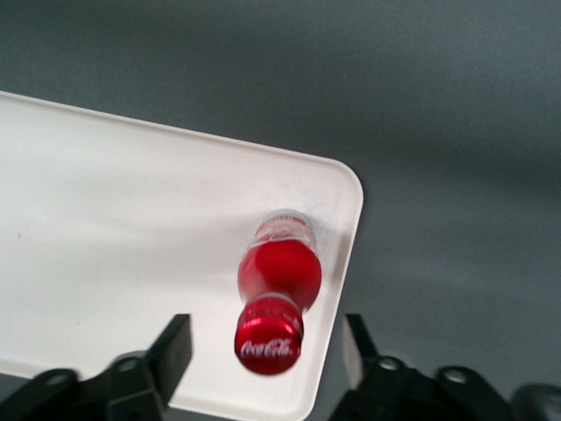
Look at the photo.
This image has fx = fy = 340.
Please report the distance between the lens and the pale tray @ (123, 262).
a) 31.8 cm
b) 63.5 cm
a)
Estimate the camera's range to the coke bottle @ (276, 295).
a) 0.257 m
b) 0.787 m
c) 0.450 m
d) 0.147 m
d)
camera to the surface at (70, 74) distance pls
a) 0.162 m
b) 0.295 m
b)
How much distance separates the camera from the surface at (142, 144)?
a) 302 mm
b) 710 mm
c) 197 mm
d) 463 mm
a)
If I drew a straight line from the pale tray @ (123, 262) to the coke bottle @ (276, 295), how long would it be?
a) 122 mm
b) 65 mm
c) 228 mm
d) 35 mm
c)
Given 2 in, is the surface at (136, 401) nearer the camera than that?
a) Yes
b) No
b)
